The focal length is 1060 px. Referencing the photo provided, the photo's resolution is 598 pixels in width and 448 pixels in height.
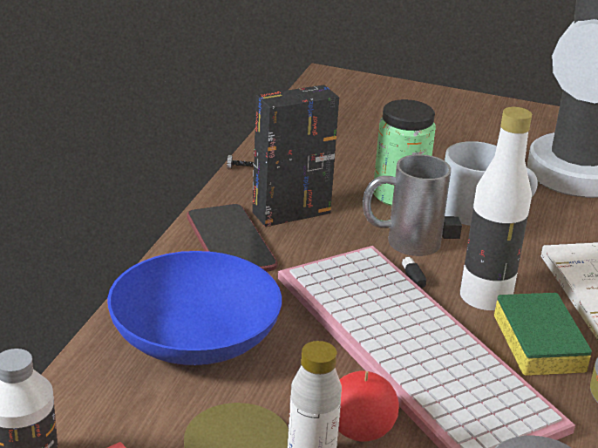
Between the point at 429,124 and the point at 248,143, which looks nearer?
the point at 429,124

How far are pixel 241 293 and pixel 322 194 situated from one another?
0.748 ft

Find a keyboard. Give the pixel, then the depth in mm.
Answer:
(423, 356), 1086 mm

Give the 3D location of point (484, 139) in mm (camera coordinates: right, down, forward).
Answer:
(276, -127, 1574)

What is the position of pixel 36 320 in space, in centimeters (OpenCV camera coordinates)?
(-64.3, 23.6, 259.8)

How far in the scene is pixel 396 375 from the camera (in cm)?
105.8

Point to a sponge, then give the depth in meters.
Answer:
(542, 334), 1.109 meters

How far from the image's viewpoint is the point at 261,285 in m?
1.150

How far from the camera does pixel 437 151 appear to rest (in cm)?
153.1

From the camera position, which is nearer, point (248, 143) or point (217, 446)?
point (217, 446)

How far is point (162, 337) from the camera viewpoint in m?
1.113

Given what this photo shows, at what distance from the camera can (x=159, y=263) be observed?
1166 mm

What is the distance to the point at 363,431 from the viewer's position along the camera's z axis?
0.967 metres

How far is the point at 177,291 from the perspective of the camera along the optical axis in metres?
1.169

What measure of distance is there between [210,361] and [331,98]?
38.8 cm

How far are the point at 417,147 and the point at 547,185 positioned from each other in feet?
0.739

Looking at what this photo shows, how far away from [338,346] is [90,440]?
0.929 ft

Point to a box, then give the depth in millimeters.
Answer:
(294, 154), 1288 millimeters

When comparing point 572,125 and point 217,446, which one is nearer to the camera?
point 217,446

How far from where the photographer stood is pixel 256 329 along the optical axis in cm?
111.6
